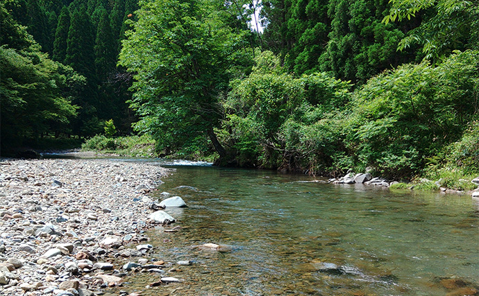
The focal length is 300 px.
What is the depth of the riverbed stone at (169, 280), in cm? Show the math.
Endpoints: (160, 280), (181, 280)
Physical size: about 19.8 cm
Size in pixels = 181 - 160 = 21 px
Depth = focal length * physical size / size in pixels = 300 * 19.8 / 21 = 282.9 cm
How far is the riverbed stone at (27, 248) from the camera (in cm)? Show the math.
Endpoints: (19, 246), (36, 251)
Physical size: about 17.9 cm
Size in pixels = sqrt((36 - 19)^2 + (251 - 246)^2) = 18 px
Depth = focal length * physical size / size in pixels = 300 * 17.9 / 18 = 298.3 cm
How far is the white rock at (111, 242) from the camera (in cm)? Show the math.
Endpoints: (99, 242), (121, 242)
Physical size: about 26.6 cm
Size in pixels = 121 - 99 = 22 px
Depth = focal length * physical size / size in pixels = 300 * 26.6 / 22 = 362.7 cm
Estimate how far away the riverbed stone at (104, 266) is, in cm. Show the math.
Endpoints: (93, 265), (113, 267)
Physical size: about 19.6 cm
Size in pixels = sqrt((113 - 93)^2 + (267 - 265)^2) = 20 px
Depth = focal length * physical size / size in pixels = 300 * 19.6 / 20 = 294.0 cm
